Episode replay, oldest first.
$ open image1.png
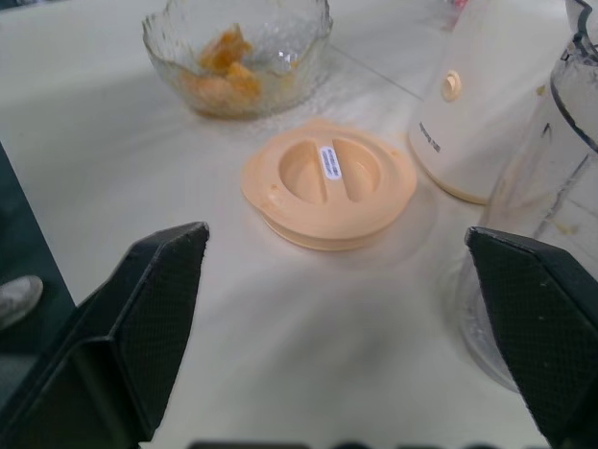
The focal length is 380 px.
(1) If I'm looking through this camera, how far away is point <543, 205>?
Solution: 0.141 m
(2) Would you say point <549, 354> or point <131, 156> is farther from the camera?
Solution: point <131, 156>
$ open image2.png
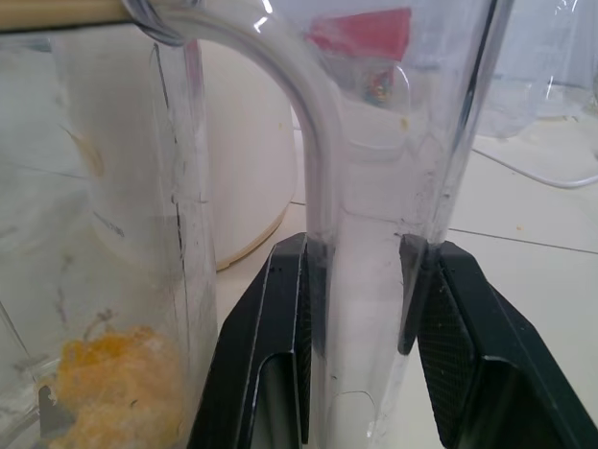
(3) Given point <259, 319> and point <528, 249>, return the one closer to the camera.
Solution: point <259, 319>
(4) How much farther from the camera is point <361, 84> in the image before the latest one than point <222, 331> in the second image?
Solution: 0.374 m
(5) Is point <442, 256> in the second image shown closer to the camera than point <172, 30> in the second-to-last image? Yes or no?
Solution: yes
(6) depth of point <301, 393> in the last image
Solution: 0.067 m
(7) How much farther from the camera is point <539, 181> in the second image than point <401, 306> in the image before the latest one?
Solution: 0.073 m
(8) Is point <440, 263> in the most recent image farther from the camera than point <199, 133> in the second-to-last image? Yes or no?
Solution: no
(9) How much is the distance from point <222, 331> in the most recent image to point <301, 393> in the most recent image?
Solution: 0.018 m
